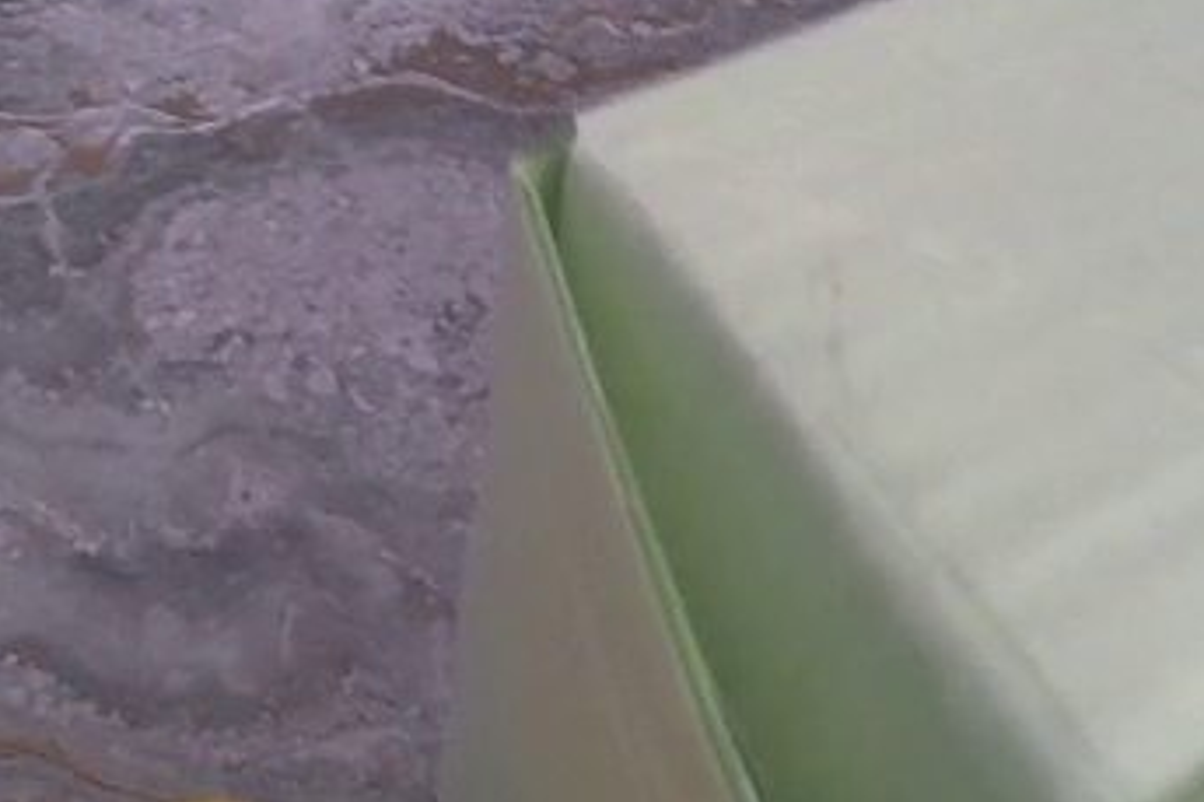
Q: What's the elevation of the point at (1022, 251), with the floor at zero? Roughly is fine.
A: Approx. 11 centimeters.
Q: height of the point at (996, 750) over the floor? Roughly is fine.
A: Approx. 11 centimeters.
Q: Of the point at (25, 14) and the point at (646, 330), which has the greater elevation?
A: The point at (646, 330).
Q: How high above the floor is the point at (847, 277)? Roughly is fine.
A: Approx. 11 centimeters.
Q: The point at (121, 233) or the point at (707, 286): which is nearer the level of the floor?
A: The point at (121, 233).
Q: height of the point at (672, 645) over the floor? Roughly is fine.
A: Approx. 9 centimeters.
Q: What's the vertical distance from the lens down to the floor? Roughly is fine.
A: Approx. 15 centimeters.
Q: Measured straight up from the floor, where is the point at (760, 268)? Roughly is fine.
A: Approx. 11 centimeters.
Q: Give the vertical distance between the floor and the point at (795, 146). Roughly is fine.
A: Approx. 11 centimeters.
